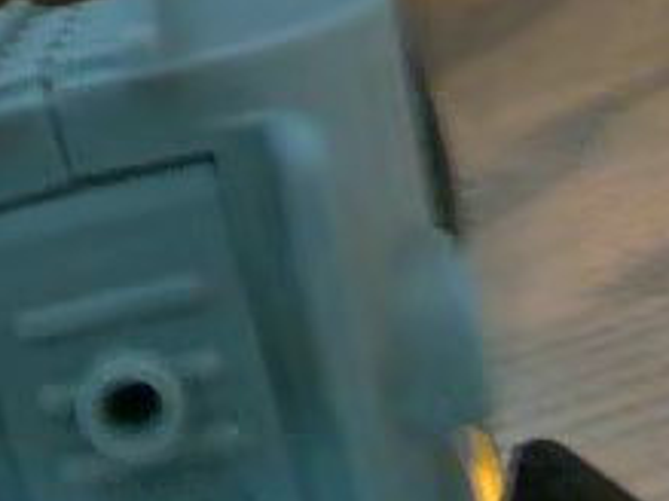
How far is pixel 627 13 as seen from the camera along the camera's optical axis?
0.135 metres

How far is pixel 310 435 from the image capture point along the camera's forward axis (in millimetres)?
72

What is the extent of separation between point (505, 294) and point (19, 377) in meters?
0.091

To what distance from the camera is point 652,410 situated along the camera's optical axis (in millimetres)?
158

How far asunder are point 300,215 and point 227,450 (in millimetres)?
18

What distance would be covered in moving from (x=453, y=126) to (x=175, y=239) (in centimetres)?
7.7

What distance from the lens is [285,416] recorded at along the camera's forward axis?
71 mm

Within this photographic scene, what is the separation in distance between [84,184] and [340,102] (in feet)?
0.059

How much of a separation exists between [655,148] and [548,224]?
0.058 ft

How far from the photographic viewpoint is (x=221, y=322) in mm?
68

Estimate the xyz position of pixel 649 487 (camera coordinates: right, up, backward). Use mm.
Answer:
(46, -35, -163)

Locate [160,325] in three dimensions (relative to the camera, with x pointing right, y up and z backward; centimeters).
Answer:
(-1.2, -0.5, -6.7)

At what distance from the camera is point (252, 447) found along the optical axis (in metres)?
0.071

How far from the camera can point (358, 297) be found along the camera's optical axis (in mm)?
70

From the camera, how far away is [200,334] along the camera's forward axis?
68mm

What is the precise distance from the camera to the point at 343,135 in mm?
66

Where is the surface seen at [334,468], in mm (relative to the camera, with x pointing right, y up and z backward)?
(0, -15, -73)
